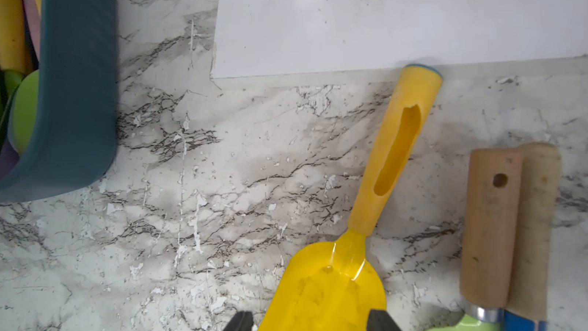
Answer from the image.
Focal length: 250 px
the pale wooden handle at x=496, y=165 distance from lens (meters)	0.13
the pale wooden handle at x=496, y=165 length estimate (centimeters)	8
